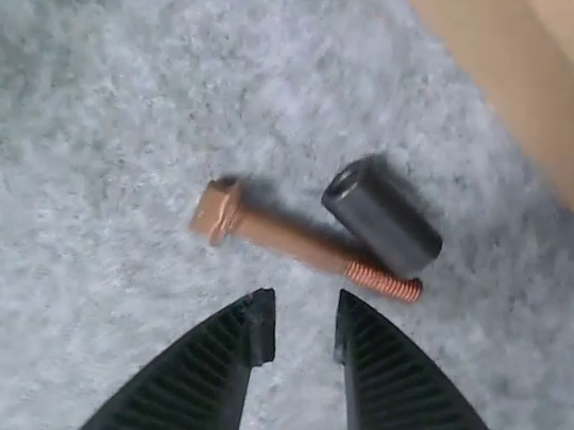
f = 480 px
### Estimate depth: point (167, 288). Tell me briefly.
Estimated at 160 millimetres.

### Point (532, 298) is how far from the camera? Tell me briefly.
Maybe 160 millimetres.

### Tell me how far into the scene point (29, 359) sits, measured from the camera. Tell me briefly.
172 millimetres from the camera.

### Along the viewing direction, how far away is point (84, 396)? Tell me briefly.
177 millimetres.

### is point (232, 145) nearer to camera compared to point (268, 336)
(Y/N)
N

### Tell me the distance from the viewpoint to point (476, 301). Tell me briefly.
About 161 millimetres.

